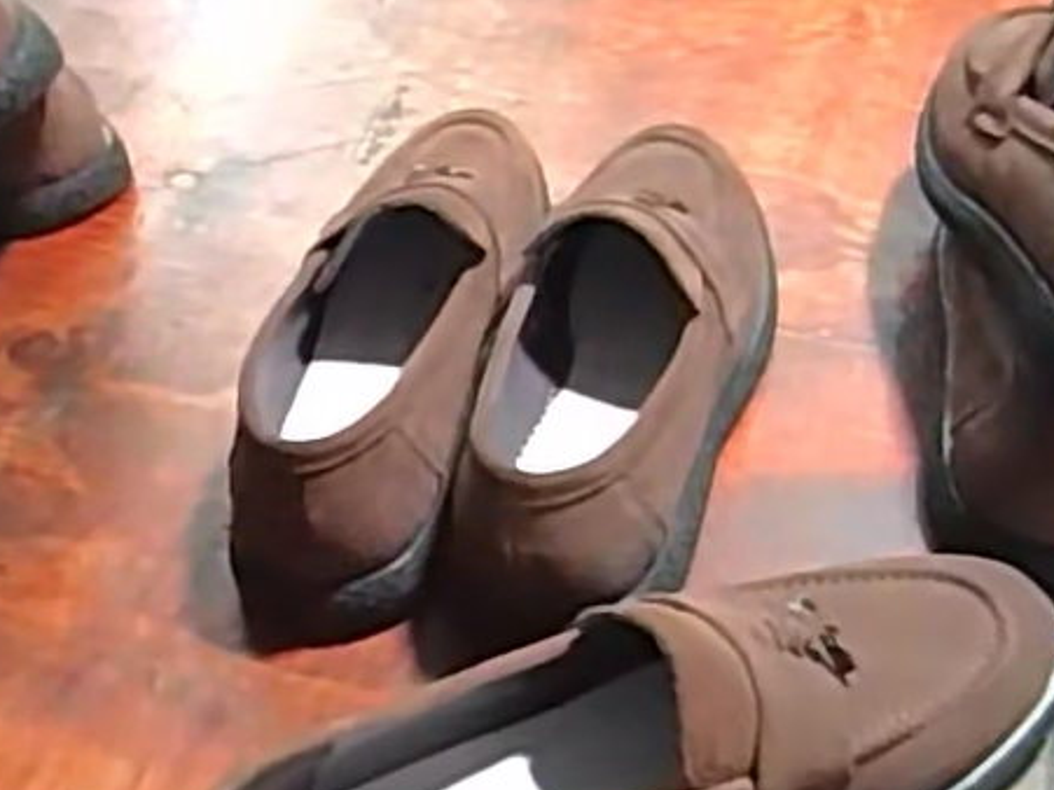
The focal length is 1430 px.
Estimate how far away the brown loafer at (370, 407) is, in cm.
57.6
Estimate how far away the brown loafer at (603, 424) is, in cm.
55.6
